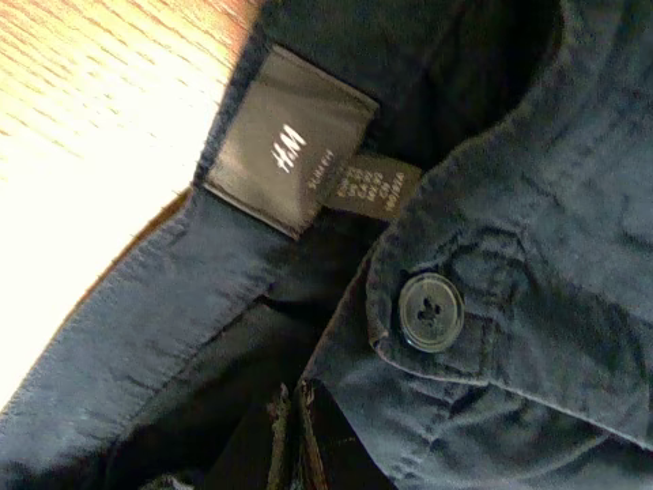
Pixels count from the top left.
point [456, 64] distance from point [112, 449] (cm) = 17
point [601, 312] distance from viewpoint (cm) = 15
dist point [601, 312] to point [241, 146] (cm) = 12
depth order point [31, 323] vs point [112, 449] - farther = point [112, 449]
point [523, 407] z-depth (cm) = 16
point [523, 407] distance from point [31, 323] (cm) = 17
